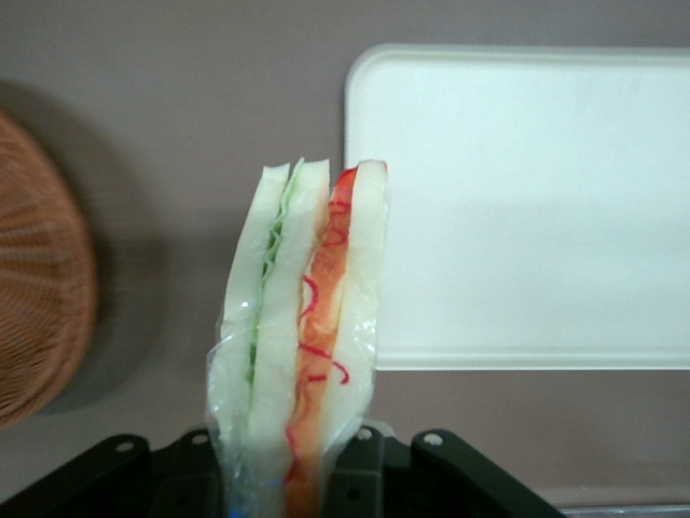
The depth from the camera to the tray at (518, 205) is 350 mm.
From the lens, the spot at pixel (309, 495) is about 98 mm away.
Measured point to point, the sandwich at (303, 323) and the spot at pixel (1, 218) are 350 mm apart.
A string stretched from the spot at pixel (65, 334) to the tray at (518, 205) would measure 377 mm.
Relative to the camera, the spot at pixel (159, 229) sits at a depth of 352 mm.
